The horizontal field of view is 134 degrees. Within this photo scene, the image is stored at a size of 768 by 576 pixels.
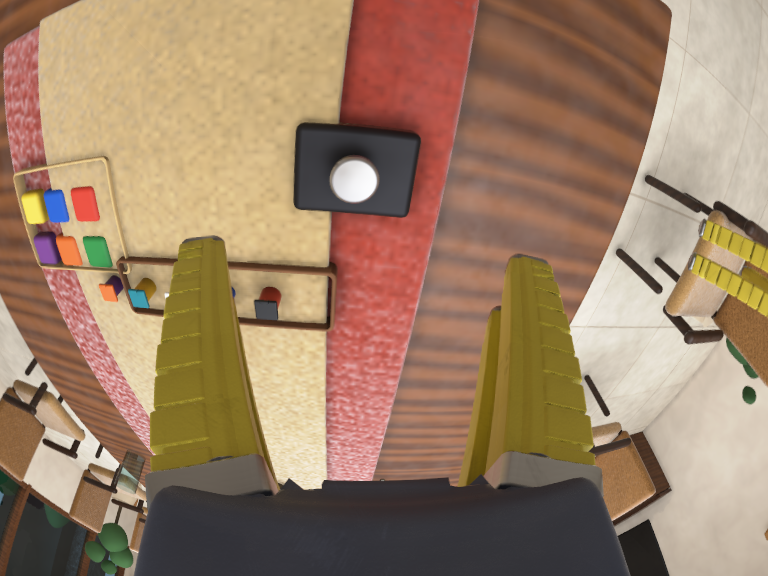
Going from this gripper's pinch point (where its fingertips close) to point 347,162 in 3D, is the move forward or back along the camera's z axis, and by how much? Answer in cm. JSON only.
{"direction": "forward", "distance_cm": 12.0}

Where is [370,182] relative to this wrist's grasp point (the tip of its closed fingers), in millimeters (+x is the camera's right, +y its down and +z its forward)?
(-4, -91, 132)

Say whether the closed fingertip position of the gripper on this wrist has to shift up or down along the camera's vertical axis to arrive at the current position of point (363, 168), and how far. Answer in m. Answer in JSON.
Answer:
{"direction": "up", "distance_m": 0.101}

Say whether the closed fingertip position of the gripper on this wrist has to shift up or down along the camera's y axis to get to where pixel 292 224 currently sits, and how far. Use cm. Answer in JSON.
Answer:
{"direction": "up", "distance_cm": 6.6}

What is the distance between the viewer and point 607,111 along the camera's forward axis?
1.006 feet

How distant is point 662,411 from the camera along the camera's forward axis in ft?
8.718

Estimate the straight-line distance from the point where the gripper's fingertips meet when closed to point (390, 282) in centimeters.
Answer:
25.9

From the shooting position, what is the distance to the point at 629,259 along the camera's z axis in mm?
1257

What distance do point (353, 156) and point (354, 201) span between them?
1.62 inches

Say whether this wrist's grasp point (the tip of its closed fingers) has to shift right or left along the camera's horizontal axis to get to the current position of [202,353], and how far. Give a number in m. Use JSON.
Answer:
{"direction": "left", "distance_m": 0.038}

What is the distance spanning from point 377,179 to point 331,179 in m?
0.040

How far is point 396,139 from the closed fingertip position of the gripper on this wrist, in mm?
193

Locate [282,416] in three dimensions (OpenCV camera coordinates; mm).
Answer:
(-182, 230, 539)

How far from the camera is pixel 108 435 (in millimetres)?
690

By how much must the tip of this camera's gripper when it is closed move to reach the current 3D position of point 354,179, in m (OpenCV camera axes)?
(-0.018, -0.093, 0.129)

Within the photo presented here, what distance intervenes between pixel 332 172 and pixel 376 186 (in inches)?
1.61

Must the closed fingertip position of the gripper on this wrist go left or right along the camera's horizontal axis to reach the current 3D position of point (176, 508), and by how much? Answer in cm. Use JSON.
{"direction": "left", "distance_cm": 2.7}

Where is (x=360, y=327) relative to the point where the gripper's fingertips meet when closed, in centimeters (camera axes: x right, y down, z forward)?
(-2.4, 5.6, 29.8)

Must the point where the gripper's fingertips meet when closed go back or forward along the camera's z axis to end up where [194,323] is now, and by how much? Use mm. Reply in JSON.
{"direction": "back", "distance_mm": 66}

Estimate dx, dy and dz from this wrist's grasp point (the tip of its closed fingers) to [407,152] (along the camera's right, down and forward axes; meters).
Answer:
(0.030, -0.125, 0.144)
